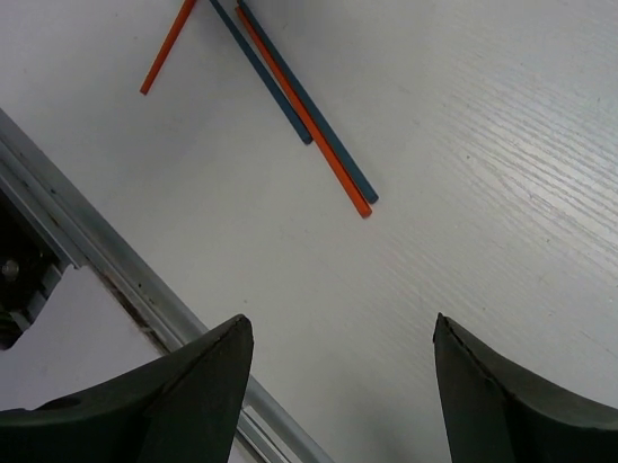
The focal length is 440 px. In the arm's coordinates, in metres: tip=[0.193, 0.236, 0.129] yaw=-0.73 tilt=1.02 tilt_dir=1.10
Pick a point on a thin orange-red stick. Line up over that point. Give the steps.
Thin orange-red stick: pixel (149, 83)
Spot straight below the gripper: (425, 322)
Offset right in the picture ≈ -0.221 m
Offset up in the picture ≈ 0.184 m
Picture right, in the arm's axes = (cos(yaw), sin(yaw)) = (cos(-0.73), sin(-0.73)) = (0.745, -0.667)
Picture up, in the arm's axes = (-sin(yaw), cos(yaw)) = (0.667, 0.745)
Move = offset right × picture right + offset up × picture up = -0.221 × (0.745, -0.667) + 0.184 × (0.667, 0.745) = (-0.042, 0.284) m
Goal = tip + move = (0.193, 0.236) + (-0.042, 0.284) = (0.151, 0.520) m
Distance to move = √((-0.042)² + 0.284²) = 0.287 m
Already lined up (within 0.02 m)? 0.287 ≥ 0.02, so no
